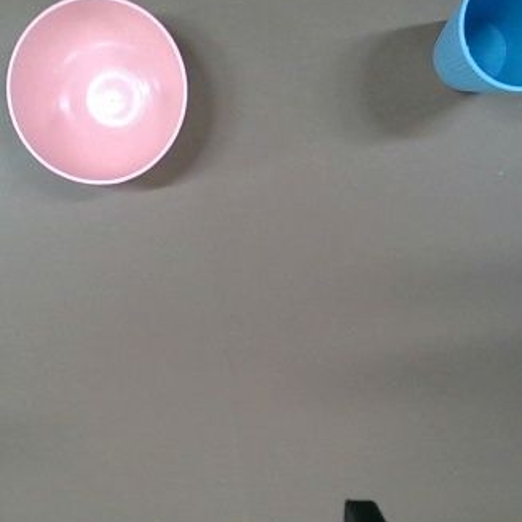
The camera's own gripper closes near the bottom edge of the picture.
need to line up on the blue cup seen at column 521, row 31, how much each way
right 24 centimetres, up 21 centimetres
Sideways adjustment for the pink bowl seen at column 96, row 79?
left 7 centimetres
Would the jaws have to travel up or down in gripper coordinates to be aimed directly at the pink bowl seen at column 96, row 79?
up
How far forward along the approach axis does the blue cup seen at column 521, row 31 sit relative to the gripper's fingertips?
31 centimetres
